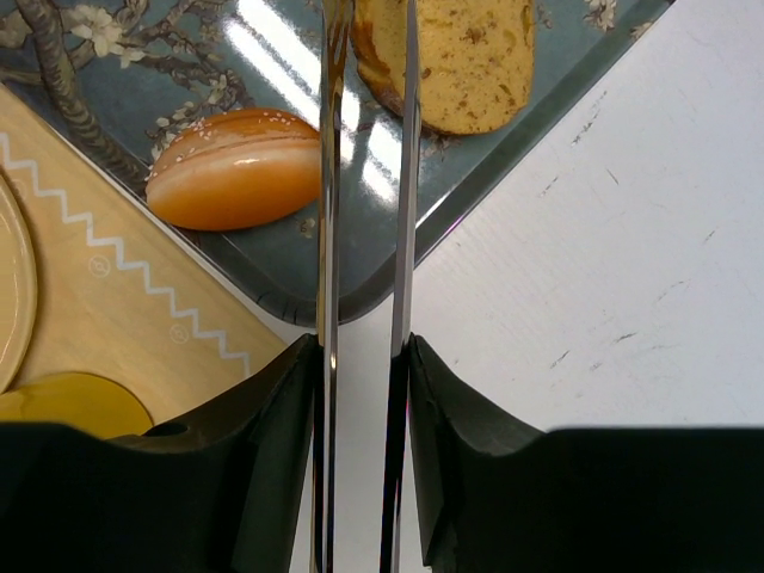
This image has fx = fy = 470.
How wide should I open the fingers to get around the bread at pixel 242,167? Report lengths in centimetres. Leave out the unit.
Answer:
7.0
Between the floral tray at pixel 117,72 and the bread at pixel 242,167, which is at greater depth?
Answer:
floral tray
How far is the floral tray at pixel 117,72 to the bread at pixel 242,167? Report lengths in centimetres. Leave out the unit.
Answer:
9.5
